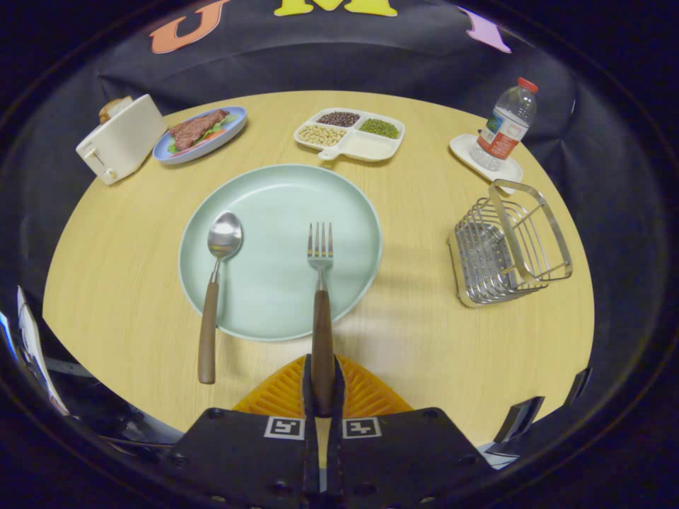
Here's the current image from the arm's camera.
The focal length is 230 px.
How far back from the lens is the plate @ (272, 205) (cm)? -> 24.8 cm.
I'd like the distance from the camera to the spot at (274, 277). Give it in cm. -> 21.1 cm.
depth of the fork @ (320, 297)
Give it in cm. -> 17.4 cm.
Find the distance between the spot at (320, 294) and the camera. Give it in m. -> 0.176 m.
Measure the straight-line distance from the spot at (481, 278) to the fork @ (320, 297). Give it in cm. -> 14.0 cm.
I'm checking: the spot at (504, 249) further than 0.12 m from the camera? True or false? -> True.
